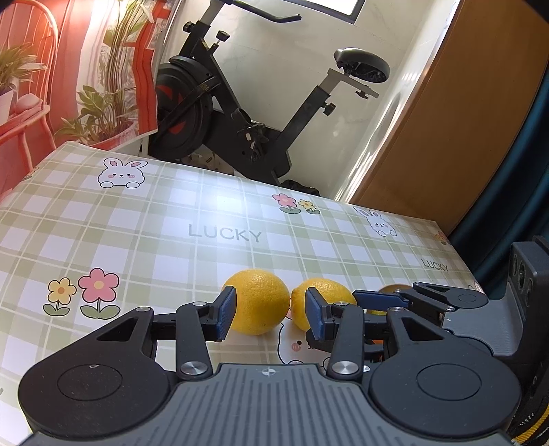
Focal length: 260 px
Which one is more in the foreground, the spot at pixel (143, 338) or the spot at pixel (389, 279)?
=> spot at pixel (143, 338)
Judge whether the spot at pixel (351, 18) lies more than 2000 millimetres away from the camera.
=> no
The spot at pixel (302, 361) further away than the spot at pixel (142, 120)?
=> no
The spot at pixel (330, 285) — depth? Answer in millimeters. Leave out the unit.
=> 214
Let me know whether the spot at pixel (160, 122) is farther from the camera than 470 millimetres.
=> yes
